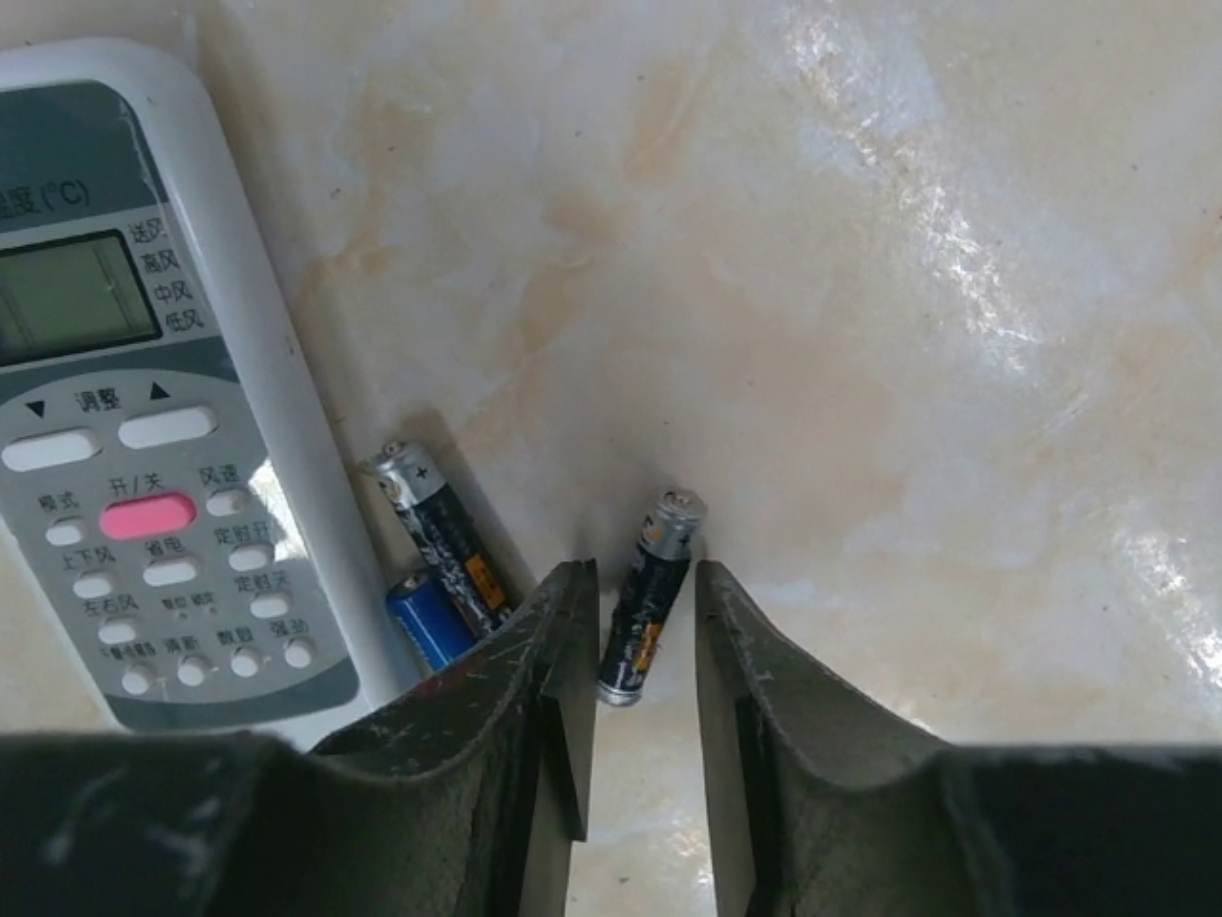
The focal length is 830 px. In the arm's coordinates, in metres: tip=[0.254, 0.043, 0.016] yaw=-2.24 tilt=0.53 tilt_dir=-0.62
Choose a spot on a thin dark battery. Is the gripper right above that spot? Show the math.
Thin dark battery: at (659, 564)
Spot straight below the gripper: (640, 577)
Gap right in the image ≈ 0.003 m
Gap up in the image ≈ 0.004 m
Image right, in the arm's axes = (cos(yaw), sin(yaw)) = (cos(-2.24), sin(-2.24)) = (-0.620, -0.784)
Image up, in the arm's axes = (-sin(yaw), cos(yaw)) = (0.784, -0.620)
Move = gap right * image right + gap up * image up = 0.003 * (-0.620, -0.784) + 0.004 * (0.784, -0.620) = (0.001, -0.005) m
New position = tip + move = (0.254, 0.043) + (0.001, -0.005) = (0.255, 0.038) m
Length of the move = sqrt(0.001^2 + (-0.005)^2) = 0.005 m
Lined up (within 0.02 m)? 0.005 < 0.02, so yes
